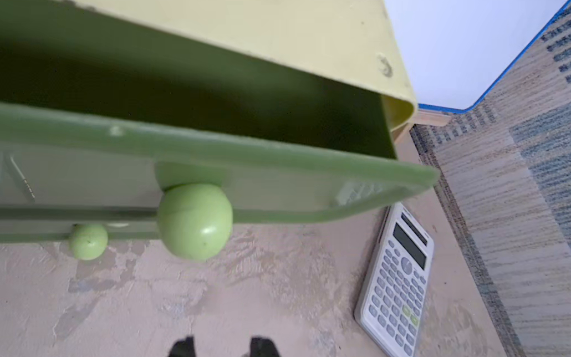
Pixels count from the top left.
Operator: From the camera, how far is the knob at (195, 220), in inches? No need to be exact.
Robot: 4 in
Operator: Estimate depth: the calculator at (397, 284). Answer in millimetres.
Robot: 449 mm
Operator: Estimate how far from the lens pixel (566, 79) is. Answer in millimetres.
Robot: 540 mm
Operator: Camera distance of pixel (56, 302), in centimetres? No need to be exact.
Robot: 24 cm
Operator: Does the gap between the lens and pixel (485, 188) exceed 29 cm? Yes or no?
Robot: Yes
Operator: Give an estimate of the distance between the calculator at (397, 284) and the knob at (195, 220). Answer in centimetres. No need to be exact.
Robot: 38 cm
